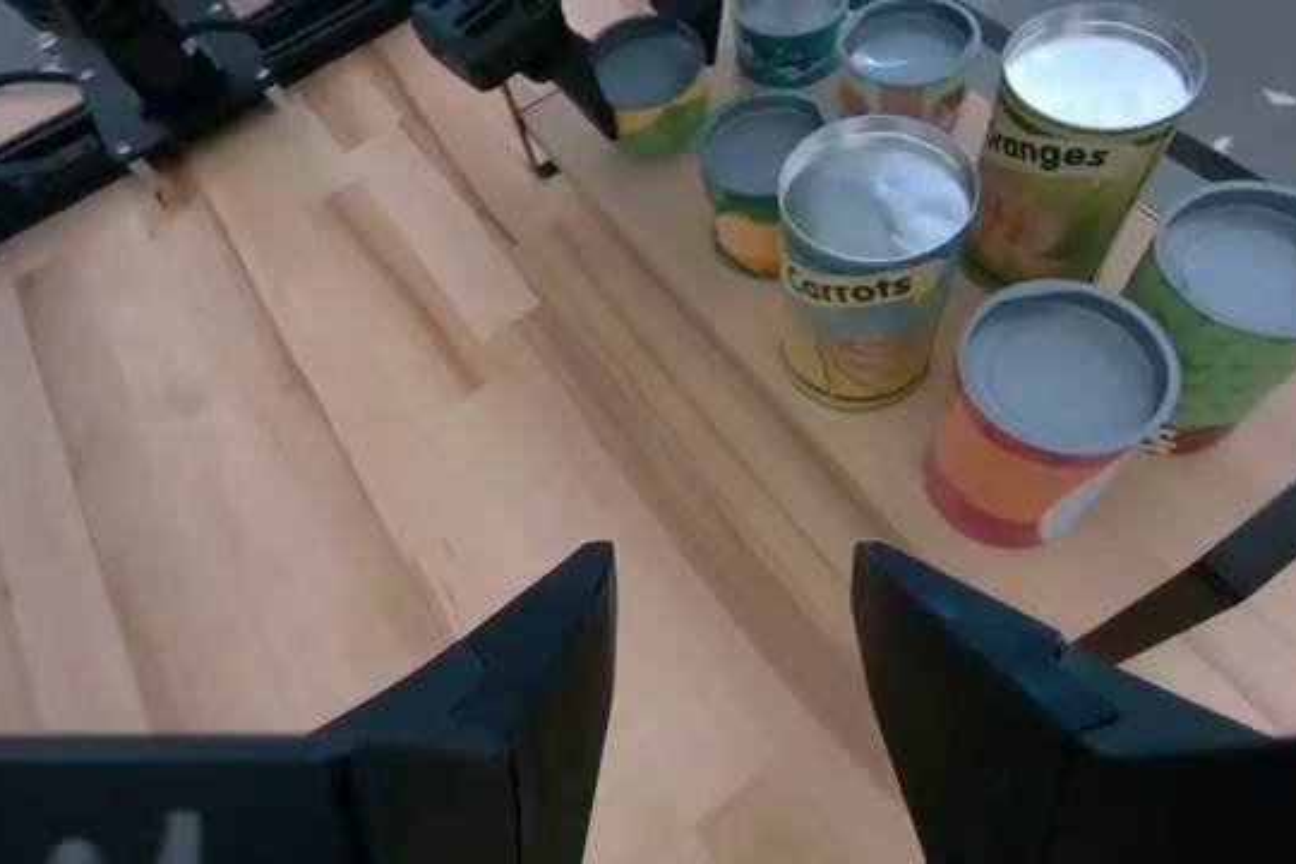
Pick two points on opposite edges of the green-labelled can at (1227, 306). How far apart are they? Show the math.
Actual size ~ 6.3 cm
Endpoints: (1160, 229), (1288, 376)
Size in the image = sqrt((1288 - 1160)**2 + (376 - 229)**2) = 195 px
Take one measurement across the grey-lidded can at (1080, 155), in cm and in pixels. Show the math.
Actual size ~ 6.2 cm
Endpoints: (994, 106), (1141, 189)
Size in the image = sqrt((1141 - 994)**2 + (189 - 106)**2) = 169 px
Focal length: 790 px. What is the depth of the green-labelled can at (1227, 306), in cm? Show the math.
Depth = focal length * actual size / size in the image = 790 * 6.3 / 195 = 25.5 cm
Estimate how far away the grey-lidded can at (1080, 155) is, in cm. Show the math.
Depth = focal length * actual size / size in the image = 790 * 6.2 / 169 = 29.0 cm
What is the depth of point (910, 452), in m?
0.334
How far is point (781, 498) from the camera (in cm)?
38.0
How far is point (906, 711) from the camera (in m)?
0.089
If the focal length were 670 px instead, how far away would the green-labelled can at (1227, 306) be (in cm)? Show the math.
Depth = focal length * actual size / size in the image = 670 * 6.3 / 195 = 21.6 cm
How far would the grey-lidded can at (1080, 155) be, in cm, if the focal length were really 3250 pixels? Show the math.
Depth = focal length * actual size / size in the image = 3250 * 6.2 / 169 = 119.2 cm
